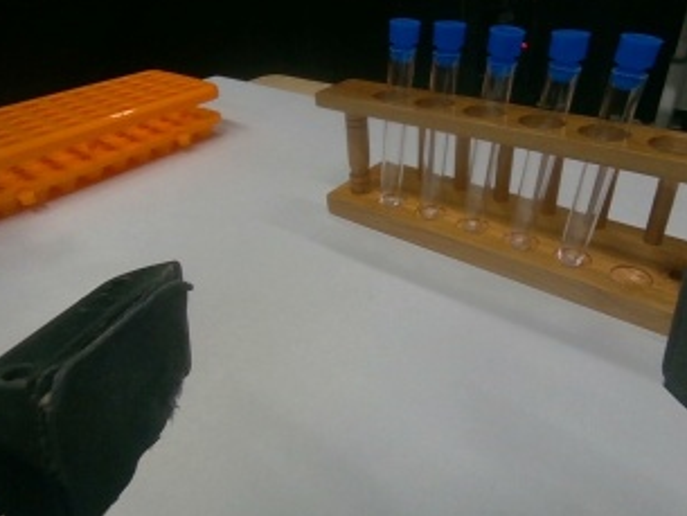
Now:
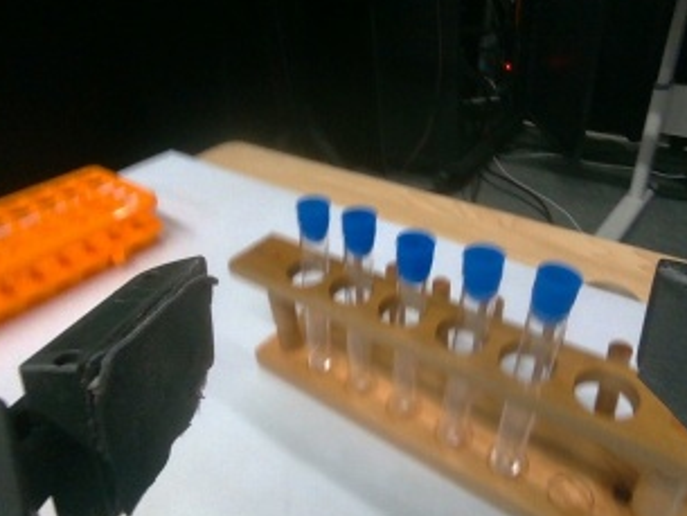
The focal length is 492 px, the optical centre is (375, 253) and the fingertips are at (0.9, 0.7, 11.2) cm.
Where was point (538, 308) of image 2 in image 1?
[617, 70]
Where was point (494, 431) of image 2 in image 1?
[558, 239]
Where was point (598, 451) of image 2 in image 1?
[653, 251]
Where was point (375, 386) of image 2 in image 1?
[444, 215]
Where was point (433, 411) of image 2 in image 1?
[501, 229]
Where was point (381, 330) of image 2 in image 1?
[469, 121]
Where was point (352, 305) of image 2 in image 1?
[438, 110]
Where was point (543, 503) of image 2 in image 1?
[607, 282]
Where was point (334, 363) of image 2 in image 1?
[403, 202]
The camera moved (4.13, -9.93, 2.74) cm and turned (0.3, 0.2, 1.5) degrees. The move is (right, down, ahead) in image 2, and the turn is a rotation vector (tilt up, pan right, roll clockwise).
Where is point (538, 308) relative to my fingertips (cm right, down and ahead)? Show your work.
Match in image 1: (617, 70)
Lens distortion: small
Without the rotation = (617, 70) rotated by (-0.3, -0.2, -1.5) degrees = (610, 67)
Disparity in y = 67 - 308 = -241 px
Pixels from centre = 67 - 253 = -186 px
Depth = (focal length × move down - pixels from centre × move ahead) / disparity = (492 × (-9.93) - (-186) × 2.74) / (-241) = (-4885.56 - (-509.64)) / (-241) = -4375.92 / (-241) = 18.2 cm
Right of the camera = (x - centre x) × depth / focal length = (538 - 375) × 18.2 / 492 = 6.0 cm
Down from the camera = (y - centre y) × depth / focal length = (308 - 253) × 18.2 / 492 = 2.0 cm
From the fingertips = (right, down, depth) - fingertips = (6.0, 2.0, 18.2) - (0.9, 0.7, 11.2) = (5.1, 1.3, 7.0) cm
Would closing now pinch that exact spot? no
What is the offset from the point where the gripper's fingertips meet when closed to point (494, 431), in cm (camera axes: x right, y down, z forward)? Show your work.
Match in image 1: (558, 239)
Lens distortion: small
Without the rotation = (558, 239) rotated by (-0.3, -0.2, -1.5) degrees = (556, 237)
Disparity in y = 237 - 431 = -194 px
Pixels from centre = 237 - 253 = -16 px
Depth = (focal length × move down - pixels from centre × move ahead) / disparity = (492 × (-9.93) - (-16) × 2.74) / (-194) = (-4885.56 - (-43.84)) / (-194) = -4841.72 / (-194) = 25.0 cm
Right of the camera = (x - centre x) × depth / focal length = (494 - 375) × 25.0 / 492 = 6.0 cm
Down from the camera = (y - centre y) × depth / focal length = (431 - 253) × 25.0 / 492 = 9.0 cm
From the fingertips = (right, down, depth) - fingertips = (6.0, 9.0, 25.0) - (0.9, 0.7, 11.2) = (5.1, 8.3, 13.8) cm
Would closing now pinch that exact spot? no
